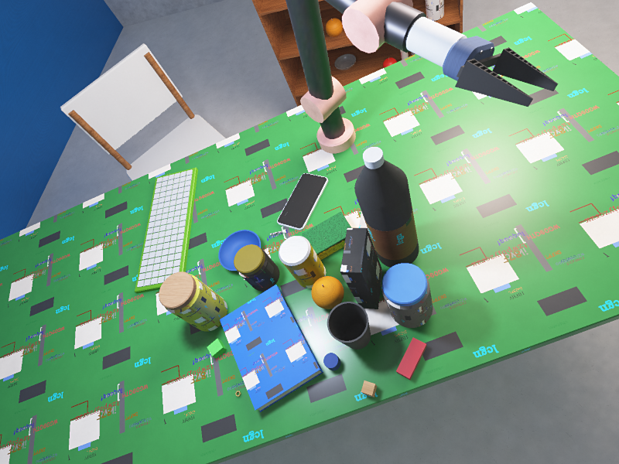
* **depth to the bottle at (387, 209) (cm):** 67.4
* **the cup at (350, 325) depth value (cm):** 82.2
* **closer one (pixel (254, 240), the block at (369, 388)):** block at (369, 388)
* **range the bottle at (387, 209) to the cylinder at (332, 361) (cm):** 31.1
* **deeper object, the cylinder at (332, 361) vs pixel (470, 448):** pixel (470, 448)
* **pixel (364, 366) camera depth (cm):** 78.1
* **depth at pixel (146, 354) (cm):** 93.5
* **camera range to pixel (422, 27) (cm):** 58.1
